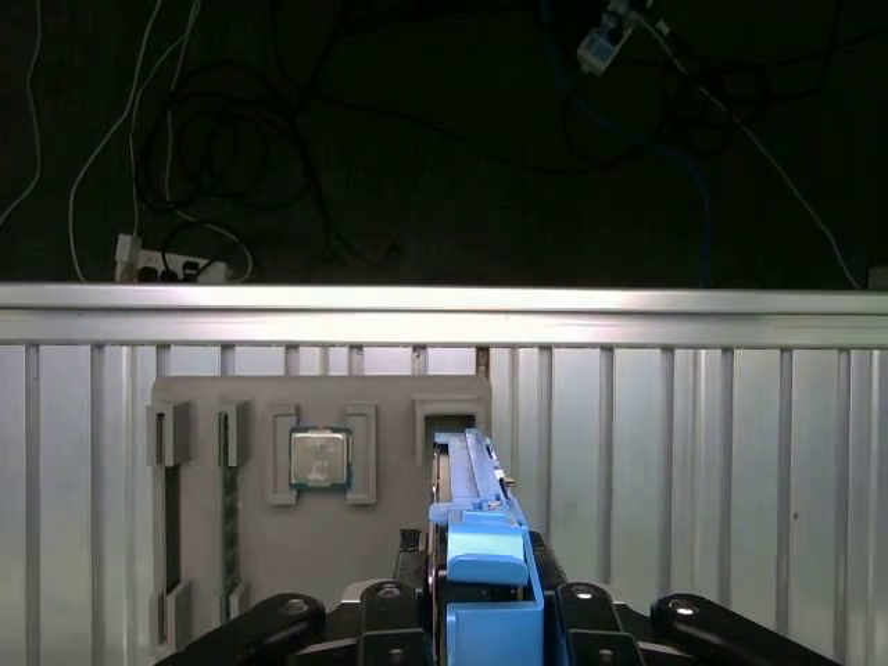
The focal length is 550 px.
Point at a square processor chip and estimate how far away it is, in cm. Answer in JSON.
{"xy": [319, 457], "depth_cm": 32.2}
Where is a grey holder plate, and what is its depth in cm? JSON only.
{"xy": [262, 415], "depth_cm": 32.9}
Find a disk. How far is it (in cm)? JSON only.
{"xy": [473, 477], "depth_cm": 18.7}
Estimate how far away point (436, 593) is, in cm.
12.2
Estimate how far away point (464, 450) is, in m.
0.22
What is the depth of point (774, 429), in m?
0.35
